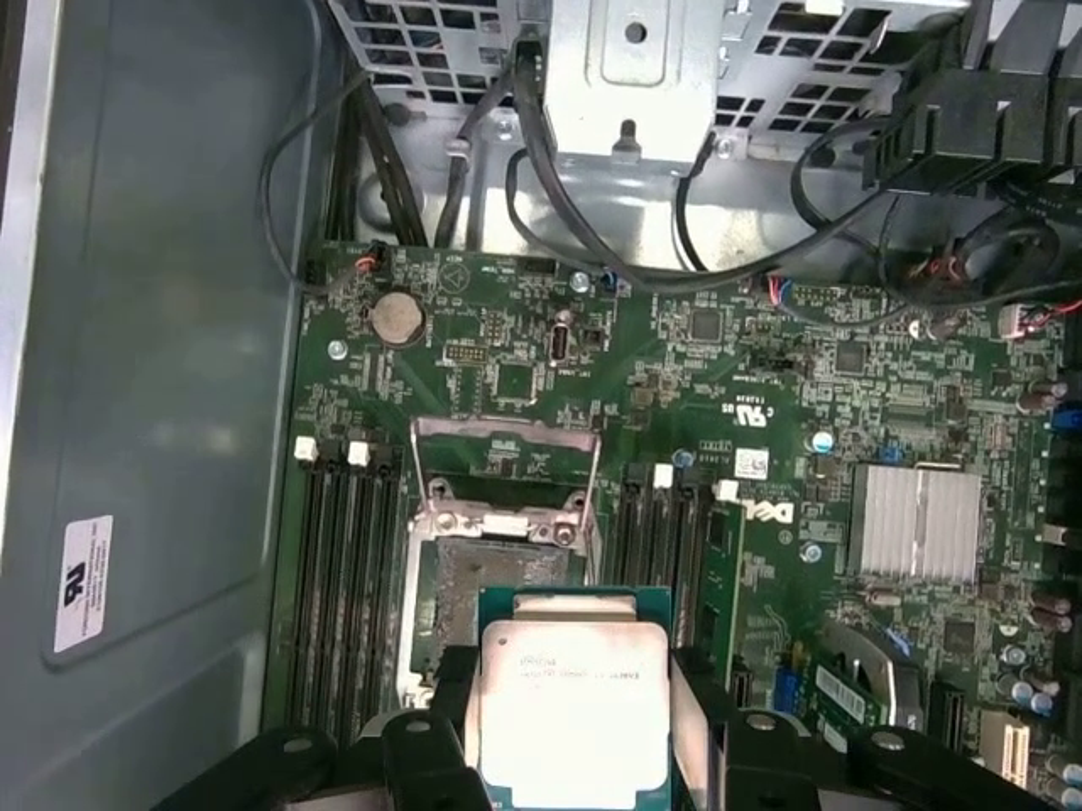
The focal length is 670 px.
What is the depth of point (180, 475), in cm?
19.6
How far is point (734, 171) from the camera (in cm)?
28.2
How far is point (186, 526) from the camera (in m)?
0.202
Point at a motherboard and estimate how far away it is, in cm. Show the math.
Pixel: (907, 604)
Edge pixels: (285, 485), (1043, 551)
Apparent size = √((1043 − 285)² + (551 − 485)²) = 761 px
Physical size ≈ 30.1 cm
Distance = focal length × physical size / apparent size = 670 × 30.1 / 761 = 26.5 cm
